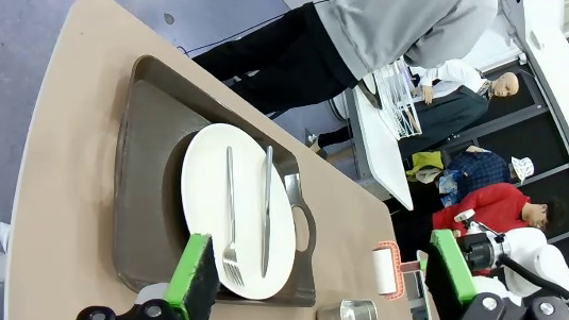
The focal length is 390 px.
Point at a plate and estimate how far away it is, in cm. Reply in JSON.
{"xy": [206, 194], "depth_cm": 47.9}
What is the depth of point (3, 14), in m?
0.911
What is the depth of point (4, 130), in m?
0.845
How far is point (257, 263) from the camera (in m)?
0.525
